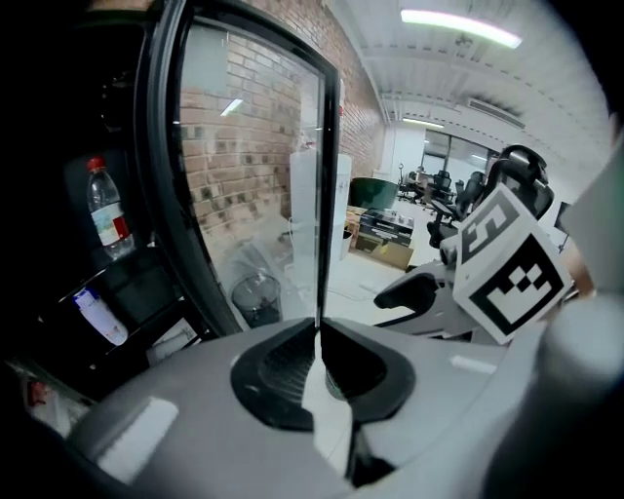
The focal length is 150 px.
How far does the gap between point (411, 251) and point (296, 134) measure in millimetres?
1235

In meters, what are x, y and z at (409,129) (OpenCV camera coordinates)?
(2.761, -3.490, 3.263)

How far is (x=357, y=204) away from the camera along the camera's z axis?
2.07m

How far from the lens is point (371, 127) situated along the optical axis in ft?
7.56

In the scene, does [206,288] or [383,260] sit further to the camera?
[383,260]

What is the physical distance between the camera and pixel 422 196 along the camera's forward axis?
3555 mm

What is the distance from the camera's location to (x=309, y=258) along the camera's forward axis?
1.561ft

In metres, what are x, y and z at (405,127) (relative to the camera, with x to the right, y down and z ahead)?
(2.660, -3.567, 3.294)

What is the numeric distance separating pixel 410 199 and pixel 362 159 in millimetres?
2470

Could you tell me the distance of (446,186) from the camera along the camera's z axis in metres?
2.90

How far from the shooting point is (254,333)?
0.244ft

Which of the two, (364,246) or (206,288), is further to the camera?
(364,246)

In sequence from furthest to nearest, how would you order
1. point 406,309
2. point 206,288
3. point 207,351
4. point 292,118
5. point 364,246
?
point 364,246, point 406,309, point 292,118, point 206,288, point 207,351

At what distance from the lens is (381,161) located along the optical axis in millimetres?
3961

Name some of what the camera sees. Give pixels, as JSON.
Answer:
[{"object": "water bottle", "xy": [104, 216]}]

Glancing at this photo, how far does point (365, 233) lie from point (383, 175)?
10.039 ft

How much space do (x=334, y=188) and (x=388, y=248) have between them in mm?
1044

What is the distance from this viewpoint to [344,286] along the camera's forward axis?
1041 mm
